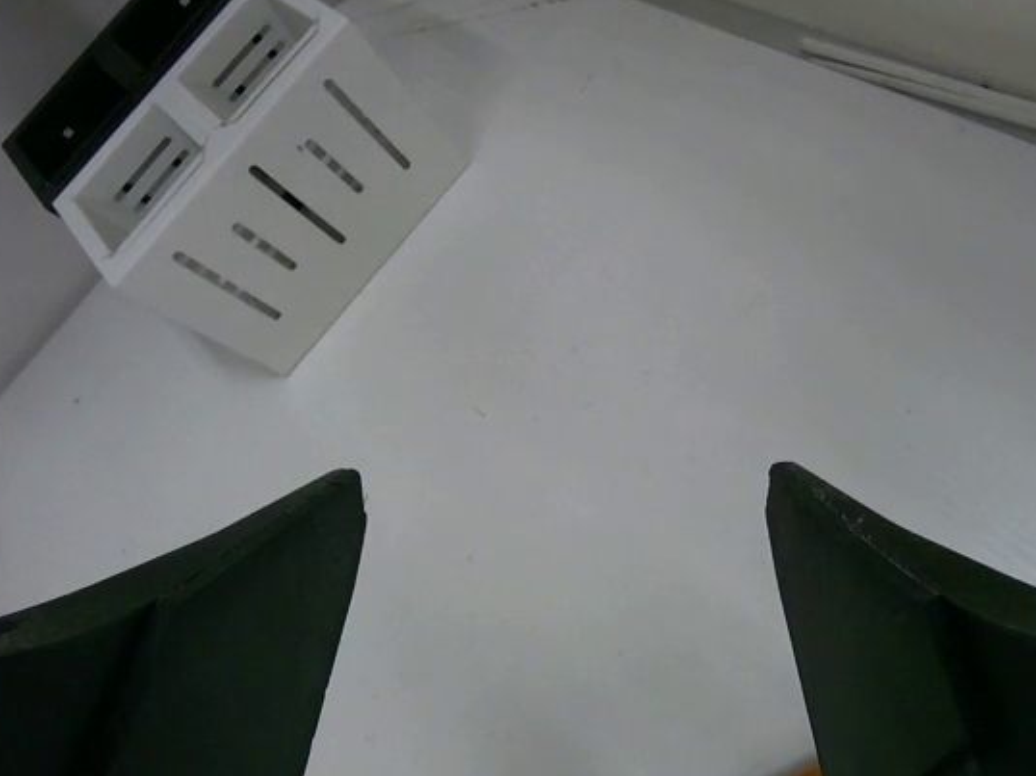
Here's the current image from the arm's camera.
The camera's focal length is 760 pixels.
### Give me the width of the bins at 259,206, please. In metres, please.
I'd estimate 0.244 m.

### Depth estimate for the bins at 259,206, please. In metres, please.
It's 0.422 m away.

